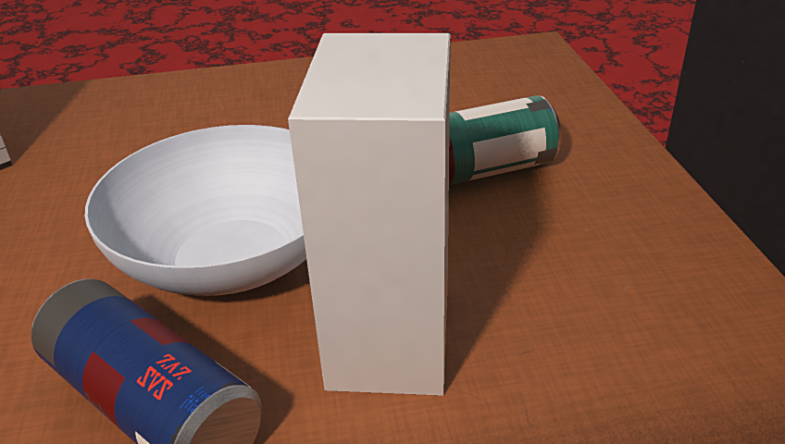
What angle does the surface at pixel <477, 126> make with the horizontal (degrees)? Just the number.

30

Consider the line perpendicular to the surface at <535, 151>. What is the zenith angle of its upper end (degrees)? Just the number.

88

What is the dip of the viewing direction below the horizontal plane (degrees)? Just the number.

36

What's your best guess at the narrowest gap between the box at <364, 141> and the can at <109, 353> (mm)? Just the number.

39

